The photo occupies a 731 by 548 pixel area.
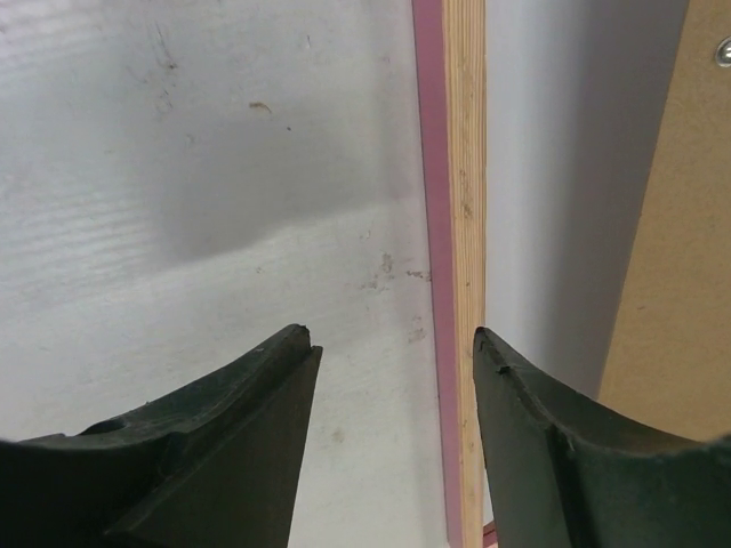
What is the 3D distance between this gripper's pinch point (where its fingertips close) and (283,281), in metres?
0.06

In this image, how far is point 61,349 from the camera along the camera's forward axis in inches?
6.85

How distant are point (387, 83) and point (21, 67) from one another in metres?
0.10

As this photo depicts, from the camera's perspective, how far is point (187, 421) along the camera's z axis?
79 millimetres

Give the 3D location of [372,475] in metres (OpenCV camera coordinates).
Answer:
(0.004, 0.109, 0.266)

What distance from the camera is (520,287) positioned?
23.7 centimetres

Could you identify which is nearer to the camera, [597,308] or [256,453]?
[256,453]

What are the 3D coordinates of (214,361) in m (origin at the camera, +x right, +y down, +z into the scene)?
(-0.058, 0.034, 0.197)

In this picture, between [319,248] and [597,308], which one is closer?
[319,248]

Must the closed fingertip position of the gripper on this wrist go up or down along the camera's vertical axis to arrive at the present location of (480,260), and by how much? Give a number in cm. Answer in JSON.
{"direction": "up", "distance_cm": 2.4}

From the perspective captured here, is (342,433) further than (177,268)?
Yes

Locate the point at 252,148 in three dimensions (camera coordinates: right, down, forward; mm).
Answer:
(-36, -40, 164)

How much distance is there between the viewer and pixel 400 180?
0.617ft

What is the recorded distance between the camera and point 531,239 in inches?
8.84

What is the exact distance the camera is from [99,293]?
17.0 cm

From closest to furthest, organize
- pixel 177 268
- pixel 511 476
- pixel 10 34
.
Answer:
pixel 511 476 → pixel 10 34 → pixel 177 268

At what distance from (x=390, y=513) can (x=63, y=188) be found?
0.24 metres

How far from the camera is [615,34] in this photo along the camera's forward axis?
0.19m

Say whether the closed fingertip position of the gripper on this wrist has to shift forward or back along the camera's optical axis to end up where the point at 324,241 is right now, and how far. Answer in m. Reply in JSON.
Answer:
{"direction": "forward", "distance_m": 0.040}

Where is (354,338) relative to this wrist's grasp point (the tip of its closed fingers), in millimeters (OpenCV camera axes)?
(-12, 9, 67)

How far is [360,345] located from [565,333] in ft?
0.40

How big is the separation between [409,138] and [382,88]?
0.02 metres

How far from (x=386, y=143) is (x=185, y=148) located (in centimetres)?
6.7

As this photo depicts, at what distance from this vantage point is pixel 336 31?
15.6 cm

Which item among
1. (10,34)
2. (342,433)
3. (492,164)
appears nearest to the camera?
(10,34)

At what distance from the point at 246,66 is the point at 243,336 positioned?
0.10 metres

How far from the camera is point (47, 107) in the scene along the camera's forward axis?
141mm
